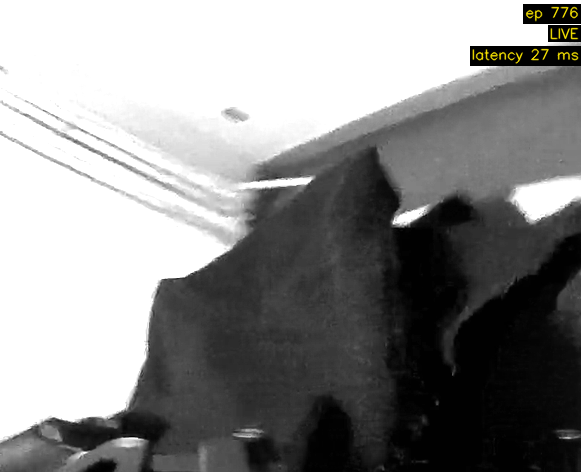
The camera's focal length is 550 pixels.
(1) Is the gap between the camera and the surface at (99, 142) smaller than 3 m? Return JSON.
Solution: {"estimate": true}
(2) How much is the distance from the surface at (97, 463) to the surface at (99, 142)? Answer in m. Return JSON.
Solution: {"estimate_m": 1.93}
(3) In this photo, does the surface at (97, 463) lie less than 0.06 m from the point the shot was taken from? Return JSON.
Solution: {"estimate": false}
